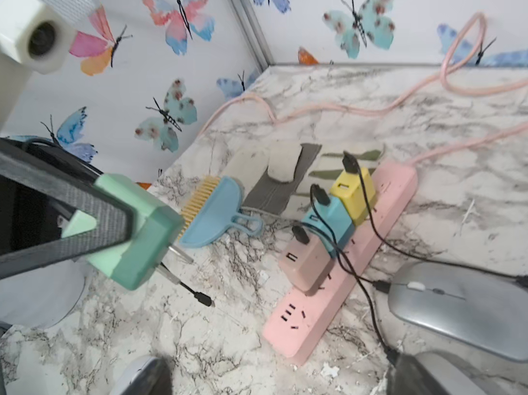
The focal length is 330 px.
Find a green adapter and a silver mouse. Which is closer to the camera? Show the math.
Green adapter: at (130, 260), depth ≈ 15.9 cm
Silver mouse: at (463, 302), depth ≈ 25.9 cm
Depths: 15.9 < 25.9
Closer: green adapter
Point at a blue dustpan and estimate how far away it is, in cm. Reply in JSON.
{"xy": [217, 216], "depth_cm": 47.4}
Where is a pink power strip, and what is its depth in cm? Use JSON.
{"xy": [301, 317], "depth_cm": 30.2}
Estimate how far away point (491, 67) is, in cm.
46.3
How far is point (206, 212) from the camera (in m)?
0.49
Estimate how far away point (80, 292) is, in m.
0.51
